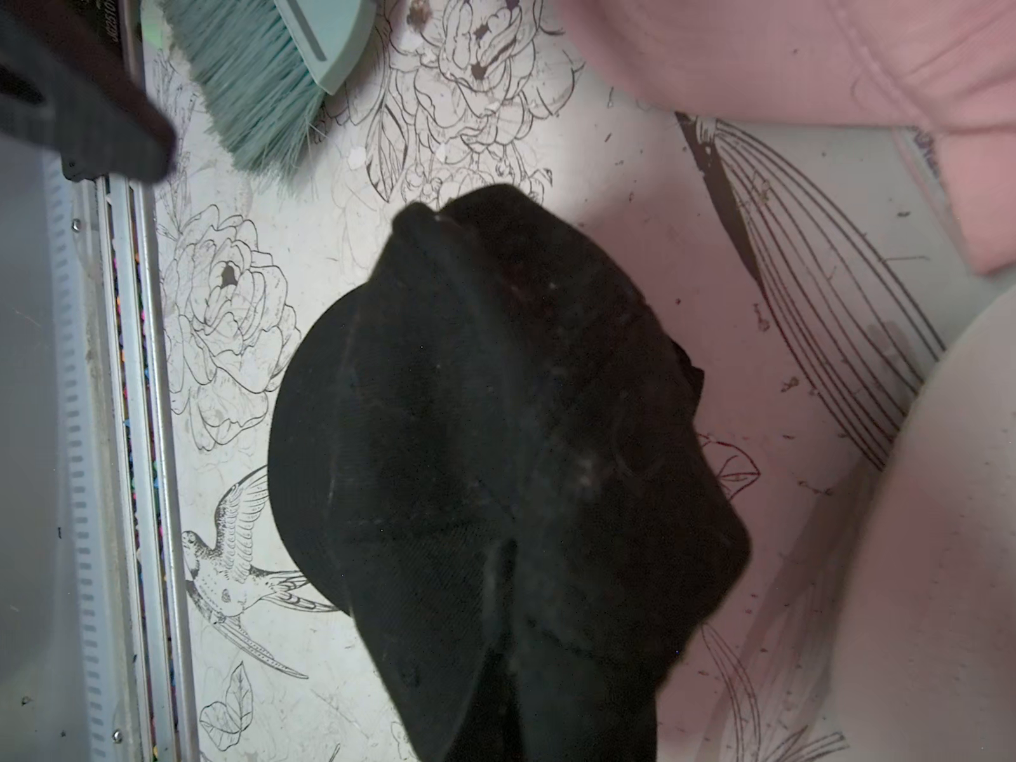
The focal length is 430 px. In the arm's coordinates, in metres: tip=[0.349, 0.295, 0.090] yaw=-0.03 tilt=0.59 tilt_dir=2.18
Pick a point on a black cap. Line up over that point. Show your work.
Black cap: pixel (489, 617)
Where the gripper would land: (610, 509)
Gap right in the image ~ -0.002 m
Gap up in the image ~ 0.009 m, after correcting for the viewing angle (in raw pixels, the point is below the landing spot)
Image right, in the arm's axes = (cos(yaw), sin(yaw)) = (cos(-0.03), sin(-0.03)) = (1.000, -0.030)
Image up, in the arm's axes = (-sin(yaw), cos(yaw)) = (0.030, 1.000)
Move = gap right * image right + gap up * image up = -0.002 * (1.000, -0.030) + 0.009 * (0.030, 1.000) = (-0.002, 0.009) m
Goal = tip + move = (0.349, 0.295) + (-0.002, 0.009) = (0.347, 0.304) m
Distance to move = sqrt((-0.002)**2 + 0.009**2) = 0.009 m
Lined up to begin with (within 0.02 m)? 0.009 < 0.02, so yes
